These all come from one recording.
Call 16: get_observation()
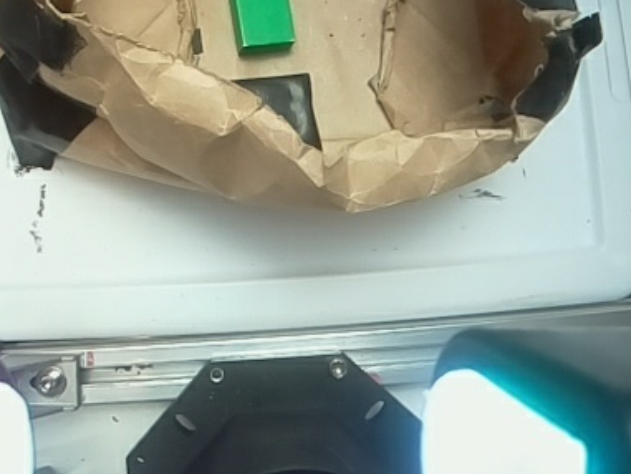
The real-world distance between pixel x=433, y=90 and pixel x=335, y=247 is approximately 9.8 cm.
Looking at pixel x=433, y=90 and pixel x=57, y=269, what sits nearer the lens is pixel x=57, y=269.
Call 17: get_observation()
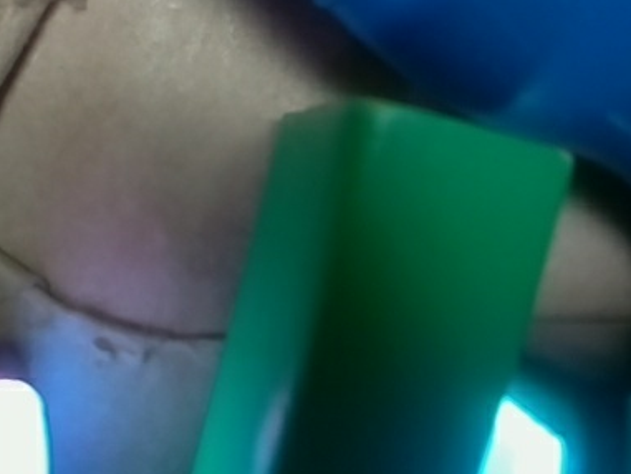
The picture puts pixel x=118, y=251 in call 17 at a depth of 7.2 cm.
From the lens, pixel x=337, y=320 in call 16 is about 28.3 cm away.
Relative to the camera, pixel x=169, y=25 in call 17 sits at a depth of 6.8 cm.
